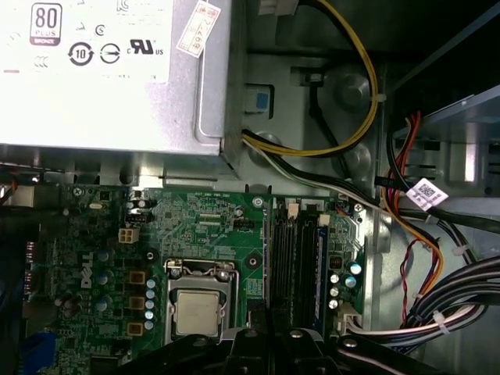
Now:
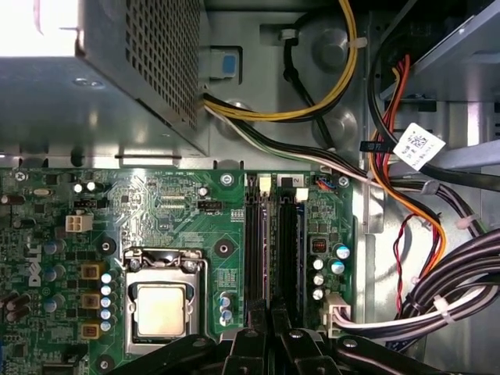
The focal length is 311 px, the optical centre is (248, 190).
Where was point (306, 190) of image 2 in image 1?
[328, 216]
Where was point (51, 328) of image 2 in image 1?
[99, 325]
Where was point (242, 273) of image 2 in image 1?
[268, 283]
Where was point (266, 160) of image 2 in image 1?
[291, 185]
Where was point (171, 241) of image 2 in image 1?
[207, 253]
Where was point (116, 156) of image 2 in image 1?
[159, 176]
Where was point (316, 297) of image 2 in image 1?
[331, 306]
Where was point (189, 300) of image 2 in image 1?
[222, 305]
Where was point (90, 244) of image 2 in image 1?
[136, 253]
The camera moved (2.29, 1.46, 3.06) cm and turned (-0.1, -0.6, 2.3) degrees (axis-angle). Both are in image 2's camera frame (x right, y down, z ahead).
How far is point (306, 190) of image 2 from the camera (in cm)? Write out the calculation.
Same point in image 1: (328, 216)
Lens distortion: small
Without the rotation = (328, 216) rotated by (0.1, 0.6, -2.3) degrees = (332, 212)
Parallax in x = 332 − 306 = 26 px
Pixels from centre = 332 − 248 = 84 px
Depth = (focal length × move right − pixels from centre × move ahead) / parallax = (311 × 2.29 − 84 × 3.06) / 26 = (712.19 − 257.04) / 26 = 455.15 / 26 = 17.5 cm
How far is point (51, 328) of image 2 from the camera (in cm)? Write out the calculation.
Same point in image 1: (99, 325)
Lens distortion: small
Without the rotation = (99, 325) rotated by (0.1, 0.6, -2.3) degrees = (109, 329)
Parallax in x = 109 − 51 = 58 px
Pixels from centre = 109 − 248 = -139 px
Depth = (focal length × move right − pixels from centre × move ahead) / parallax = (311 × 2.29 − (-139) × 3.06) / 58 = (712.19 − (-425.34)) / 58 = 1137.53 / 58 = 19.6 cm
